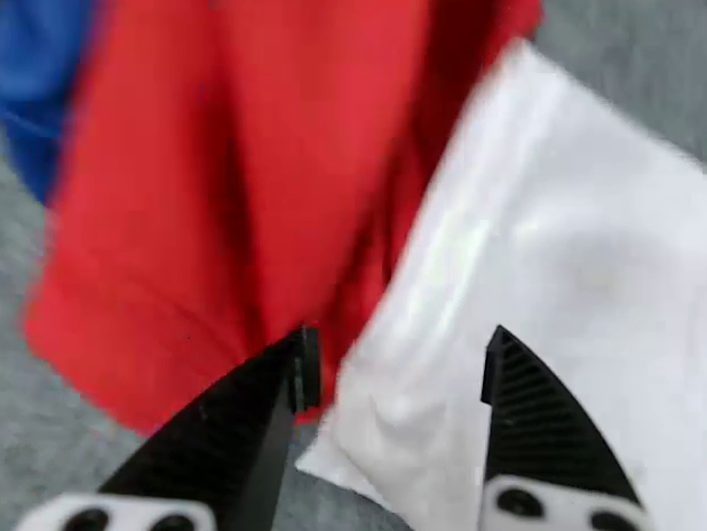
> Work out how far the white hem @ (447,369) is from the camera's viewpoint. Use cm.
16.9 centimetres or so.
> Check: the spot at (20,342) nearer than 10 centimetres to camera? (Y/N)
N
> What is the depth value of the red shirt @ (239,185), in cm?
Maybe 15.4 centimetres.
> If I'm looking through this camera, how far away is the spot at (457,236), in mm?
Close to 172 millimetres.
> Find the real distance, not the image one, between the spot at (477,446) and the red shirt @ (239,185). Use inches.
About 4.4 inches.
